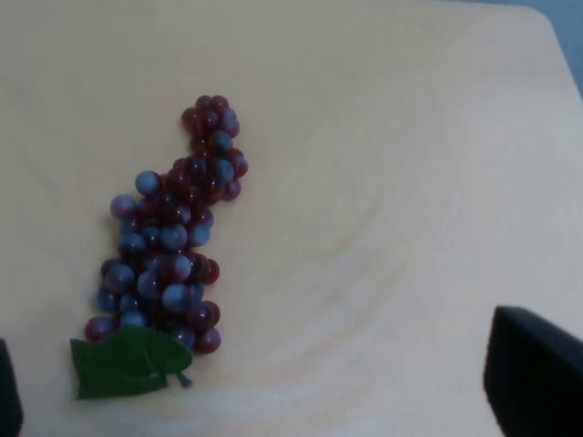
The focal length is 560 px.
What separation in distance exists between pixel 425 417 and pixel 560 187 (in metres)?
0.232

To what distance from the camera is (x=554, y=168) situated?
0.476 m

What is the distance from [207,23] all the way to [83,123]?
169 millimetres

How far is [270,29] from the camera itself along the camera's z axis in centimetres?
56.1

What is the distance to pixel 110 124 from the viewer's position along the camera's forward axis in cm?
48.4

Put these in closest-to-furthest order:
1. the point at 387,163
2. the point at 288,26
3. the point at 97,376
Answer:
the point at 97,376, the point at 387,163, the point at 288,26

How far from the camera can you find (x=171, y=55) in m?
0.535

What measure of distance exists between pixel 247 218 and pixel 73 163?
6.00 inches

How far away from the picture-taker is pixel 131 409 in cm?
35.4

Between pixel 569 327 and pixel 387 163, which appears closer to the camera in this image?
pixel 569 327

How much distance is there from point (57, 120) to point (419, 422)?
378 millimetres

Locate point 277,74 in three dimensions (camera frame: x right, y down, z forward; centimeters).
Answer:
(-1.8, -14.7, 52.6)

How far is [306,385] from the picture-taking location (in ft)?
1.202

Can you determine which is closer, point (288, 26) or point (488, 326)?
point (488, 326)

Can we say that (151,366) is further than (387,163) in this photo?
No

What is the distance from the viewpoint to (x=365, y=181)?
18.15 inches

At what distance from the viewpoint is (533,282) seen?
41.5 cm

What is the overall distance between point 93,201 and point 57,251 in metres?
0.049

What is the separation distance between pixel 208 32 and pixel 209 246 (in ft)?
0.814

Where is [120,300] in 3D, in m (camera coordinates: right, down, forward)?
(-0.117, 0.047, 0.372)

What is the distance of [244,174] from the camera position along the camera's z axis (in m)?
0.460

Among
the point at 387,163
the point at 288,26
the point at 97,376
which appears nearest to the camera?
the point at 97,376

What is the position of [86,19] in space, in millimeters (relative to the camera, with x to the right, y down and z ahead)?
(-208, -209, 560)
